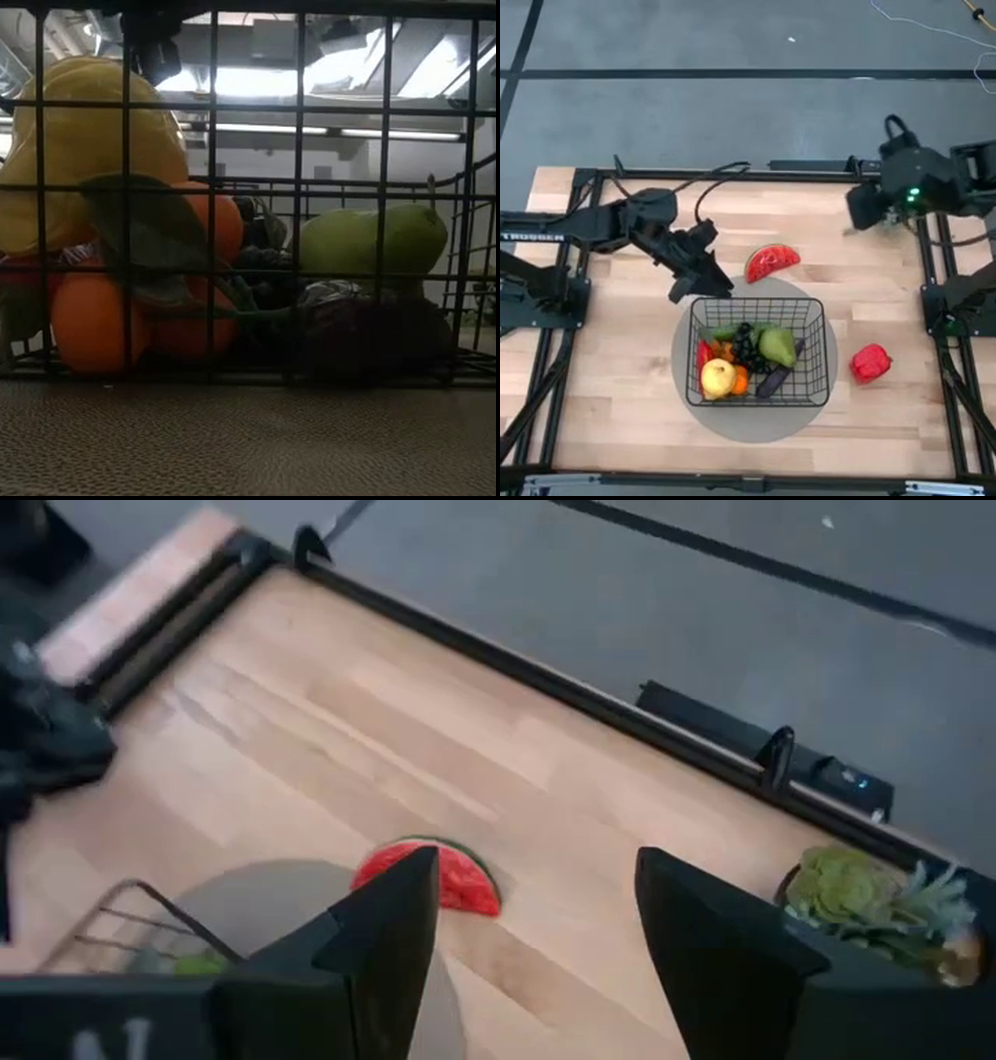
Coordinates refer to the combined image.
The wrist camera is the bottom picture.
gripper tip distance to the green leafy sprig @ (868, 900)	40.0 cm
